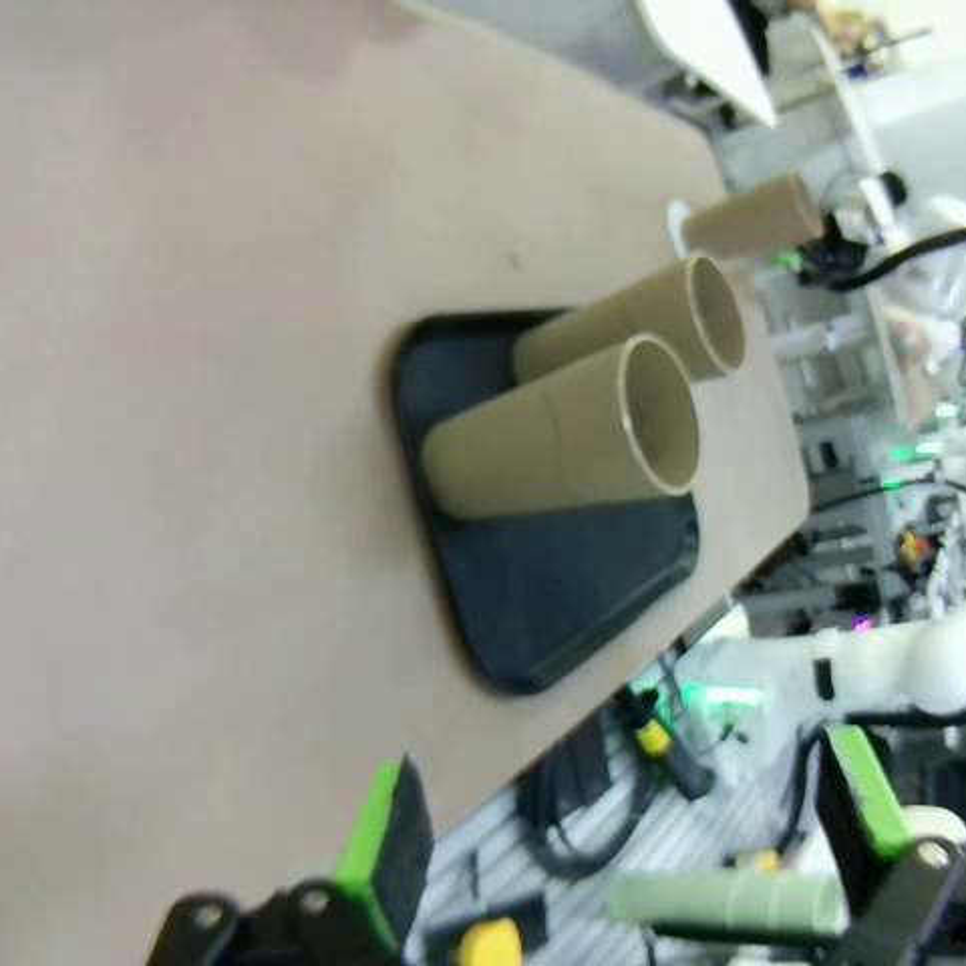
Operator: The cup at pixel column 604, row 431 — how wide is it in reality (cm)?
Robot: 7.0
